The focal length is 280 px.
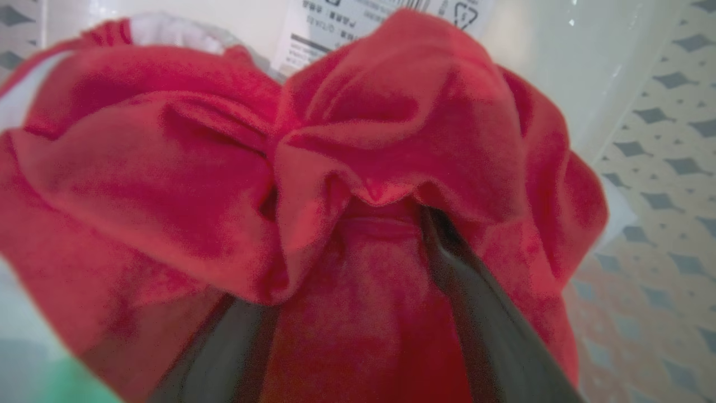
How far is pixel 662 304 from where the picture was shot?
0.15m

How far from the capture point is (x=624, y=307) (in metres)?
0.18
